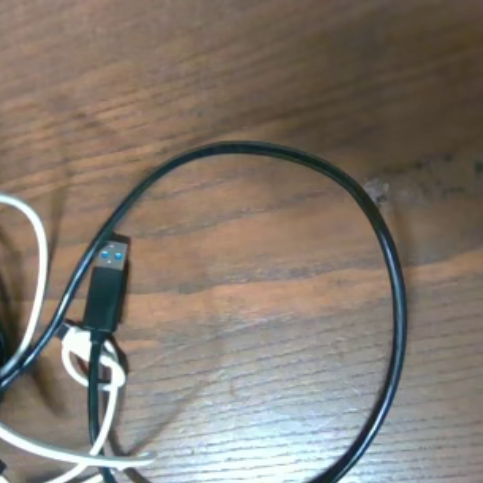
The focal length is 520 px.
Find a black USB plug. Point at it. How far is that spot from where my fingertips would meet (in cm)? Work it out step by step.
Where the fingertips would meet: at (223, 471), depth ≈ 9.5 cm
Black USB plug: at (105, 301), depth ≈ 22.6 cm
Ahead = object depth - fingertip depth = 22.6 - 9.5 = 13.1 cm
Right of the fingertips ≈ -5.2 cm
Down from the fingertips ≈ -2.7 cm
Distance = √(ahead² + right² + down²) = √(13.1² + (-5.2)² + (-2.7)²) = 14.4 cm
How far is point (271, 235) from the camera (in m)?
0.21
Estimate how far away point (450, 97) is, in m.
0.19
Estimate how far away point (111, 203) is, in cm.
23.2
